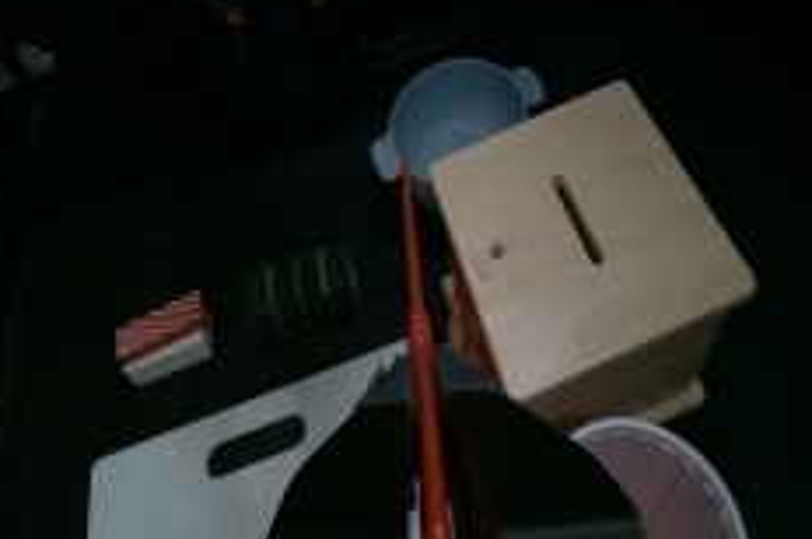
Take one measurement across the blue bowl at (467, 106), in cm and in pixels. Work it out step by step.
Actual span ≈ 13.4 cm
Edges: (381, 175), (503, 70)
Apparent span = √((503 - 381)² + (175 - 70)²) = 161 px
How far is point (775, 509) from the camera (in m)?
0.361
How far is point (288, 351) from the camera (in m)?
0.475
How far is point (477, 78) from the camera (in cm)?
50.3
